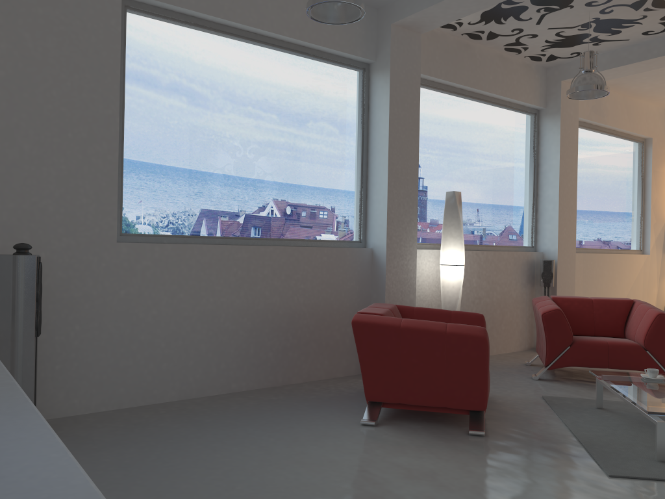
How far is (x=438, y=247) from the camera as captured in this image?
6.24 meters

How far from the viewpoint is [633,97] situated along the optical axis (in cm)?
847

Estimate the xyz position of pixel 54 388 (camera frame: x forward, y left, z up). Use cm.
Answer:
(390, 188, -94)

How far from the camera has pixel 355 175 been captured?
5.58 metres

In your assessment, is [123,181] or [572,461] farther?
[123,181]

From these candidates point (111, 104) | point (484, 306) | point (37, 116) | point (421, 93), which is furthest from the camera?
point (484, 306)

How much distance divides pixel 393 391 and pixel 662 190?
23.8 ft

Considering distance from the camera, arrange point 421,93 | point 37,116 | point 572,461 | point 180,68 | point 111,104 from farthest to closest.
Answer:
point 421,93, point 180,68, point 111,104, point 37,116, point 572,461

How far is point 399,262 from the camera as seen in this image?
5.49 meters

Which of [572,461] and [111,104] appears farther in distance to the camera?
[111,104]

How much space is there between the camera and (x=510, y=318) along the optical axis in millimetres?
6841

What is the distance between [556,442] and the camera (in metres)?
3.61

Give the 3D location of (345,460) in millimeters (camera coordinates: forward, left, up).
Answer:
(3230, -75, -1185)

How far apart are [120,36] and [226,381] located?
8.95 ft

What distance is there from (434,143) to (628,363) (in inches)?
113

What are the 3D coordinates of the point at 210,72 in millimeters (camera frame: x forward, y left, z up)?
(4677, 989, 1437)

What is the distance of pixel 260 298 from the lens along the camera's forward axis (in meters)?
4.83

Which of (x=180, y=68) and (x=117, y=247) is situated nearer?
(x=117, y=247)

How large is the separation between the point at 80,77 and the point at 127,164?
0.67 meters

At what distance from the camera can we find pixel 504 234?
6958mm

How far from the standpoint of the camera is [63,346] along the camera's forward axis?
3.93 metres

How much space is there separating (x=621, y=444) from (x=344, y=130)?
3457 millimetres

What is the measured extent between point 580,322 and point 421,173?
2.23 metres
